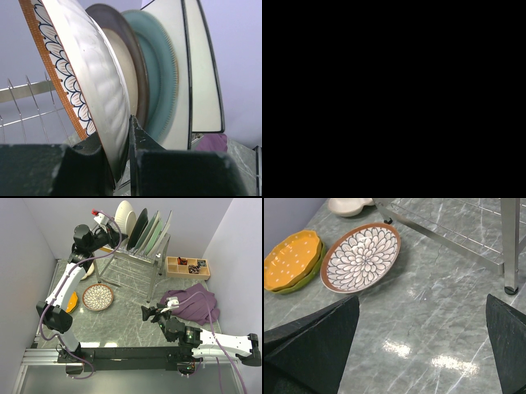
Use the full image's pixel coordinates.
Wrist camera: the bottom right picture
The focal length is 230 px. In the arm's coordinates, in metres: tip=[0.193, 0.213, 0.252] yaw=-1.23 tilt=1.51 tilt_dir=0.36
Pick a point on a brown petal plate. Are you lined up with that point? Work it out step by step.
Brown petal plate: at (359, 257)
Where the gripper would land if it went straight down: (480, 377)
Offset right in the picture ≈ -0.252 m
Offset up in the picture ≈ 0.279 m
Picture right, in the arm's axes = (cos(yaw), sin(yaw)) = (cos(-1.23), sin(-1.23)) = (0.334, -0.942)
Picture up, in the arm's axes = (-sin(yaw), cos(yaw)) = (0.942, 0.334)
Move = offset right * picture right + offset up * picture up = -0.252 * (0.334, -0.942) + 0.279 * (0.942, 0.334) = (0.179, 0.331) m
Target = tip + move = (0.193, 0.213) + (0.179, 0.331) = (0.372, 0.544) m
Length of the move = sqrt(0.179^2 + 0.331^2) = 0.376 m
Lined up (within 0.02 m)? 0.376 >= 0.02, so no
